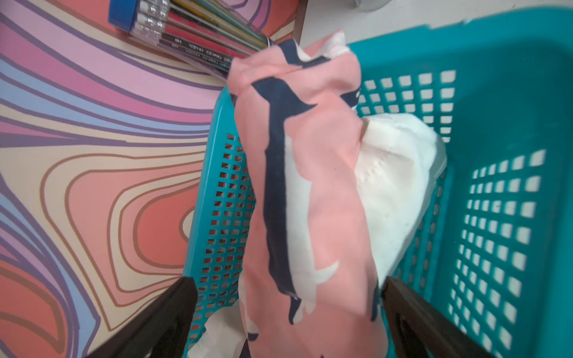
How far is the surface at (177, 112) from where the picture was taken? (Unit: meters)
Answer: I'd say 0.229 m.
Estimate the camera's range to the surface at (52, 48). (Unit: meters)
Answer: 0.154 m, roughly.
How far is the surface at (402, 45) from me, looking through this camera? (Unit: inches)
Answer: Roughly 4.6 in.
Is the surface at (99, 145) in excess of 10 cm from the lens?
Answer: Yes.
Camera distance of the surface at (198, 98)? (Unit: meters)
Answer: Roughly 0.242 m.
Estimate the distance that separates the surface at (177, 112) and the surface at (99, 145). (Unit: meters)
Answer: I get 0.078 m.
